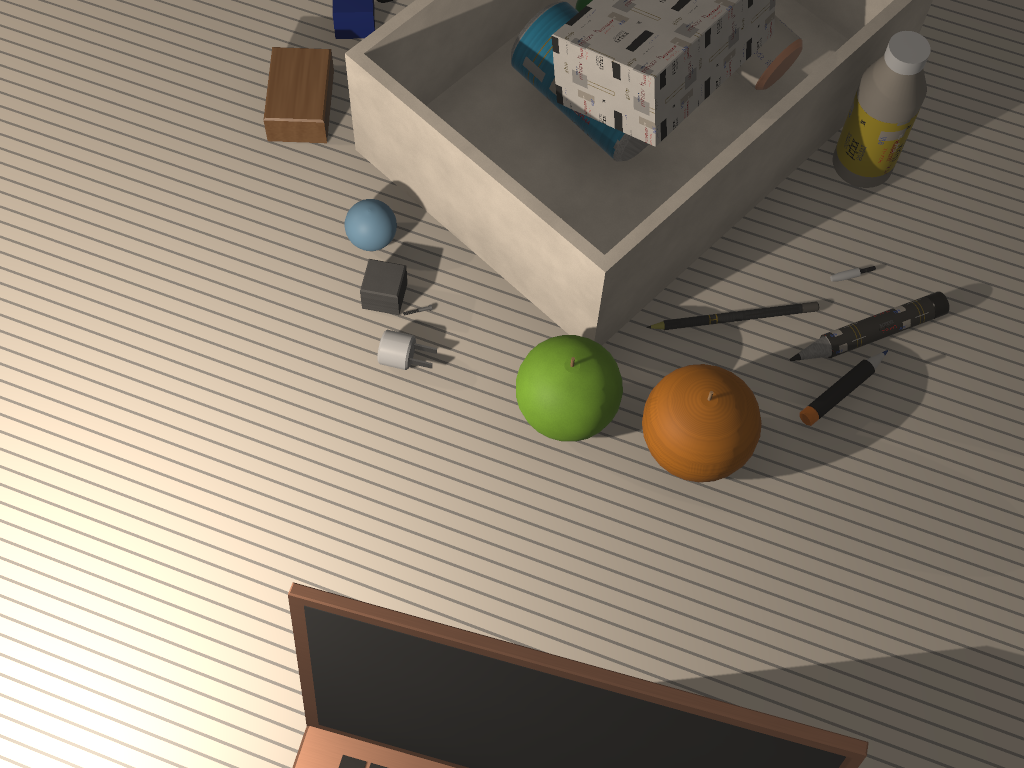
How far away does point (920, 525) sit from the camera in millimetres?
1072

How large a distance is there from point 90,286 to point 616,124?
41.5cm

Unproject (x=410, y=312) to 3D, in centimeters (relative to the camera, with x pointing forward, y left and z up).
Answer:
(113.5, 7.7, 5.4)

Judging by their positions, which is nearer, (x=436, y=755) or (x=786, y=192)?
(x=436, y=755)

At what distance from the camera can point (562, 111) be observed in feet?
3.862

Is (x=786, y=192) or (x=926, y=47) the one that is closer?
(x=926, y=47)

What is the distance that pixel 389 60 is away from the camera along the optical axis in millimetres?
1131

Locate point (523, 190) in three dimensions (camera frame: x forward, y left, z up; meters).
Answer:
(1.047, -0.008, 0.135)

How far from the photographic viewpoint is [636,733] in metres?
0.849

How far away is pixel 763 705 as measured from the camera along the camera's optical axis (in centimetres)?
101.1

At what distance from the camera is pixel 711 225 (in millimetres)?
1135

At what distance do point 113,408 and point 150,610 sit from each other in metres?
0.159

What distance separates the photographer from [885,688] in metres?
1.019

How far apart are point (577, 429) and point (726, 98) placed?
1.142 feet

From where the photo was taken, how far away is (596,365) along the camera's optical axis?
104.6cm

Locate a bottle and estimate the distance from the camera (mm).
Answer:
(883, 112), 1116 mm

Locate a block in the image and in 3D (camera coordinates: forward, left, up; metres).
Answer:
(383, 286), at (1.115, 0.095, 0.072)

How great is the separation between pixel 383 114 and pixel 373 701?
442 mm

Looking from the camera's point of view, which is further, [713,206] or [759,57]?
[759,57]
